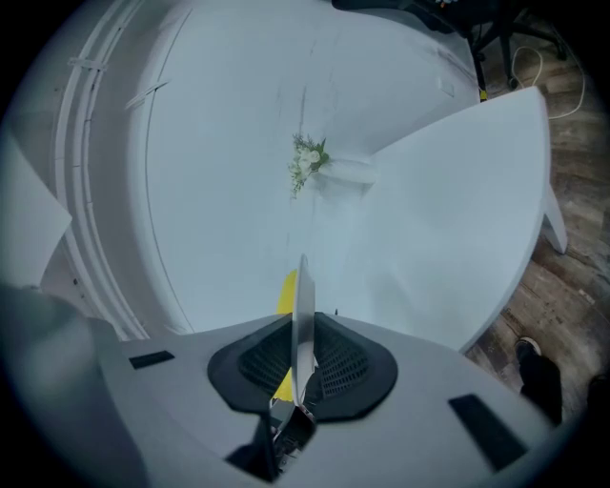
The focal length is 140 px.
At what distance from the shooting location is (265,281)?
0.873 meters

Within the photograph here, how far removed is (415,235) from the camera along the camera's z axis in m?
0.243

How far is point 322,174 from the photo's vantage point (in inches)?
24.23

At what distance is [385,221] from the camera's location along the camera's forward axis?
1.248 feet

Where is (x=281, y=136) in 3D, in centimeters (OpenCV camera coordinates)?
(-10.9, -48.4, 56.6)

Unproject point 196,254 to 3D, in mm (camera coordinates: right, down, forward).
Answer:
(-755, 83, 862)

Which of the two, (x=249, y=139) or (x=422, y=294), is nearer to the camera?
(x=422, y=294)

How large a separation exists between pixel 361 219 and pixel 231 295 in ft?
3.287

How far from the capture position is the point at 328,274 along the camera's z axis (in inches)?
31.72

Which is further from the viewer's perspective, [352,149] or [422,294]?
[352,149]

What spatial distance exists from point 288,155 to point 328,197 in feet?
0.880

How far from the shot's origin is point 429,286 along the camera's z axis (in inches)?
7.23

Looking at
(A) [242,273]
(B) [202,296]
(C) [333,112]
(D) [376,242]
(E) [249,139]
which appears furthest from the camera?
(B) [202,296]

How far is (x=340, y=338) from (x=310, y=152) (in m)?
0.500

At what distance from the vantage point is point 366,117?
1.623ft

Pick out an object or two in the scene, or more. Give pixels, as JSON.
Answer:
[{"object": "corn", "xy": [285, 292]}, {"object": "plate", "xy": [302, 299]}]

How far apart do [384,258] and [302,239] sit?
451mm

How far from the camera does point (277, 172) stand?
2.063 feet
